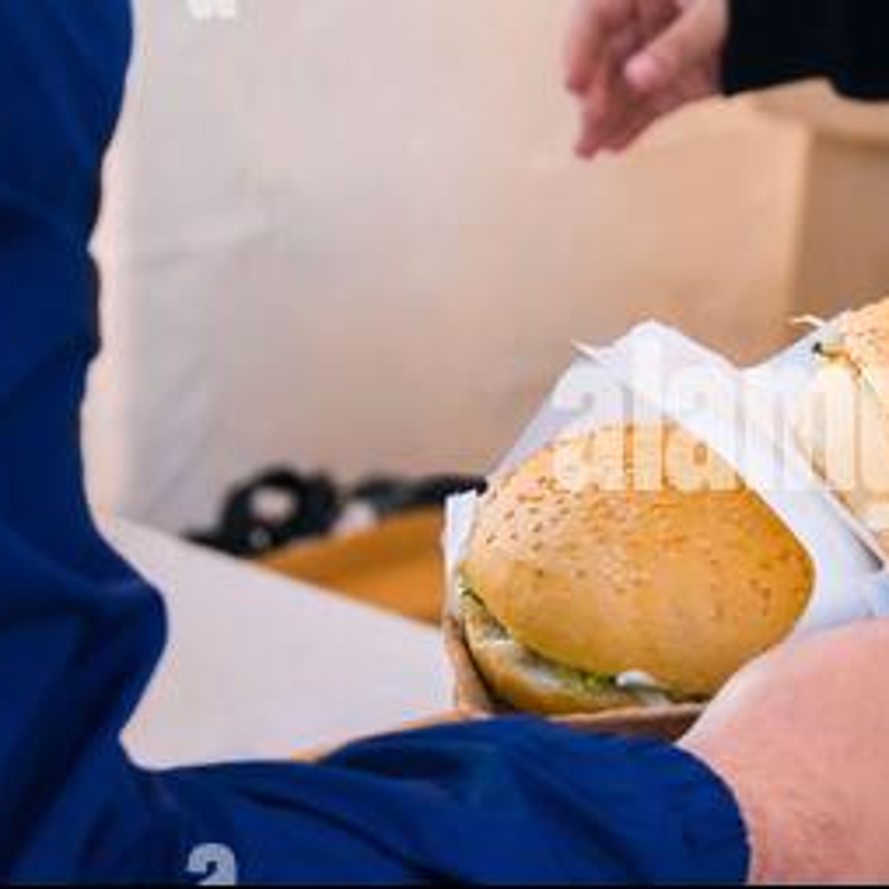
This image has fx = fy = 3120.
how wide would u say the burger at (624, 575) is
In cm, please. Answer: It's about 9.9 cm across.
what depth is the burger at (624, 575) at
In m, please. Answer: It's roughly 0.879 m from the lens.
